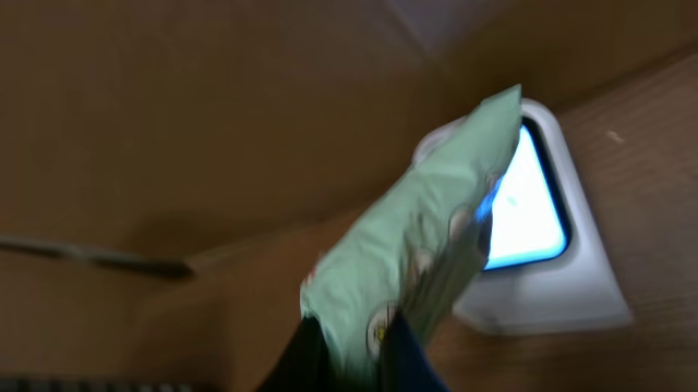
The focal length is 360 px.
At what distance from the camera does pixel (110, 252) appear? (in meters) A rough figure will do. 0.63 meters.
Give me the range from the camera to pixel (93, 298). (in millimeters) 663 millimeters.
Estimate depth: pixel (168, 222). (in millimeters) 476 millimeters.
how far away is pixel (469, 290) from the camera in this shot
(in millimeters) 204 millimeters.
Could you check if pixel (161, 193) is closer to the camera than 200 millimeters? No.
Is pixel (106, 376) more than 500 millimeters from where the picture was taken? Yes.
